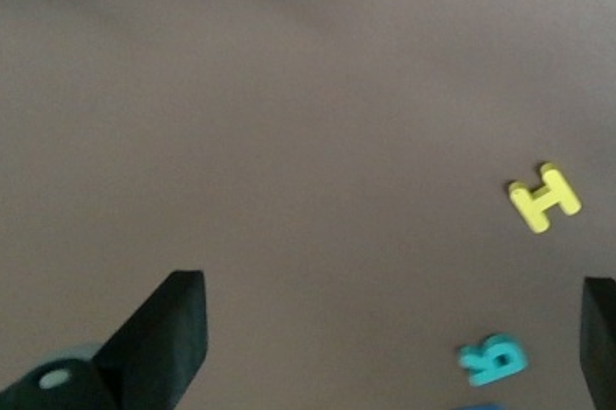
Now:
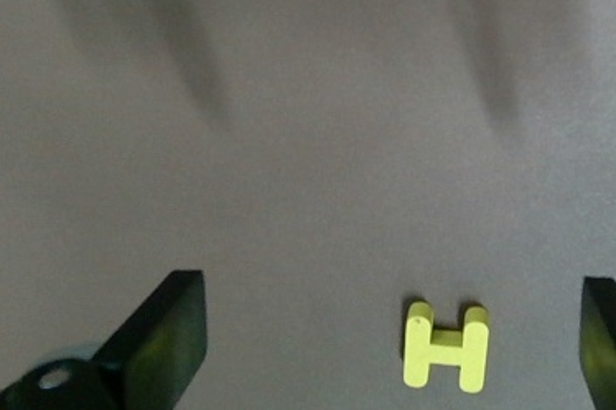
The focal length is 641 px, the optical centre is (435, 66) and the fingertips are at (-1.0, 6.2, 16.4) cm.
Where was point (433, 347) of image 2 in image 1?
[536, 201]
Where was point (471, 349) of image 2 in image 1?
[560, 189]
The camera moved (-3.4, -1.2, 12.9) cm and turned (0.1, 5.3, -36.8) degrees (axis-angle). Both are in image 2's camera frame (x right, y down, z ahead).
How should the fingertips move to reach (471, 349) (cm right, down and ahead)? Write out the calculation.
In image 1: (560, 189)
Lens distortion: small
With the camera's turn undone = (560, 189) rotated by (-0.1, -5.3, 36.8) degrees = (406, 221)
Parallax in y = 221 - 349 = -128 px
Pixels from centre = 221 - 66 = 155 px
Depth = (focal length * move down - pixels from centre * move ahead) / parallax = (641 * (-1.2) - 155 * 12.9) / (-128) = (-769.2 - 1999.5) / (-128) = -2768.7 / (-128) = 21.6 cm
Right of the camera = (x - centre x) * depth / focal length = (471 - 435) * 21.6 / 641 = 1.2 cm
Down from the camera = (y - centre y) * depth / focal length = (349 - 66) * 21.6 / 641 = 9.5 cm
Offset = (right, down, depth) - fingertips = (1.2, 9.5, 21.6) - (-1.0, 6.2, 16.4) = (2.2, 3.3, 5.2) cm
Between the fingers? no
